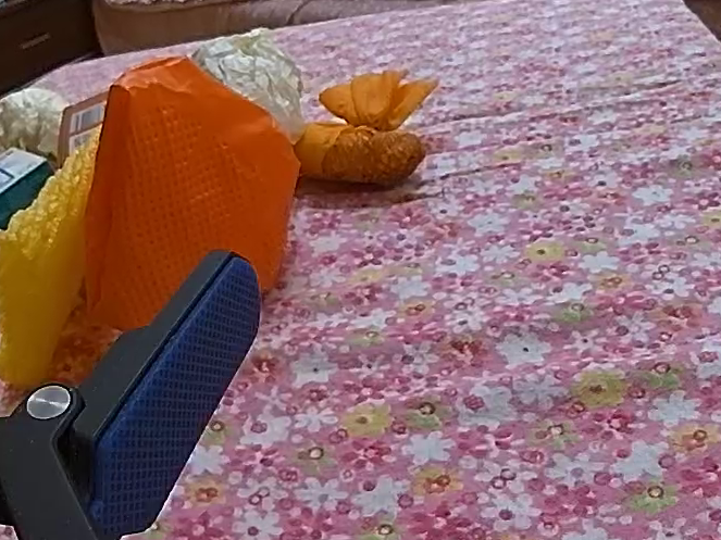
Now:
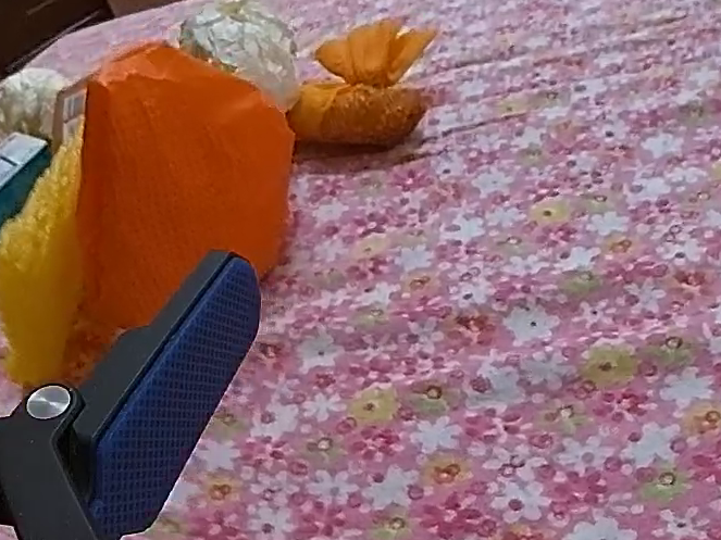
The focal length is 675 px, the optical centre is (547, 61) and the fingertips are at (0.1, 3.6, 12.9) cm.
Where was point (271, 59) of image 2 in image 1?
[279, 93]
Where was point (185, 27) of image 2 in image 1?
[197, 56]
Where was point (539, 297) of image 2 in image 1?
[532, 325]
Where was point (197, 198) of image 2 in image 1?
[205, 210]
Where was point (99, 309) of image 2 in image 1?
[95, 313]
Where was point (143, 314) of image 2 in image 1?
[141, 317]
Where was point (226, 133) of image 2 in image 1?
[237, 152]
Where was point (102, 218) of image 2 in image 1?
[110, 221]
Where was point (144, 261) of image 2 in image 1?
[147, 265]
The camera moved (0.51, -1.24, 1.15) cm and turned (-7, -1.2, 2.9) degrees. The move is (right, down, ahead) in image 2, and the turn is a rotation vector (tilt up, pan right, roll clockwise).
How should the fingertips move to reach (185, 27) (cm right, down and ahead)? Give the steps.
Match in image 1: (197, 56)
Lens distortion: too large to triangulate
Estimated depth: about 25.0 cm
Right of the camera: about -15.0 cm
Down from the camera: about -1.4 cm
Offset = (right, down, depth) - fingertips = (-15.0, -1.4, 25.0) - (0.1, 3.6, 12.9) = (-15.1, -5.0, 12.1) cm
Between the fingers? no
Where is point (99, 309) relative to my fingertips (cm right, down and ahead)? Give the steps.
Match in image 1: (95, 313)
Lens distortion: significant, but it mostly cancels in the depth
With the camera's turn undone = (95, 313) rotated by (7, 1.2, -2.9) degrees = (142, 241)
Parallax in y = 241 - 309 = -68 px
Pixels from centre = 241 - 61 = 180 px
Depth = (focal length * move down - pixels from centre * move ahead) / parallax = (675 * (-1.24) - 180 * 1.15) / (-68) = (-837 - 207) / (-68) = -1044 / (-68) = 15.4 cm
Right of the camera: about -13.0 cm
Down from the camera: about 7.1 cm
Offset = (right, down, depth) - fingertips = (-13.0, 7.1, 15.4) - (0.1, 3.6, 12.9) = (-13.1, 3.5, 2.5) cm
Between the fingers? no
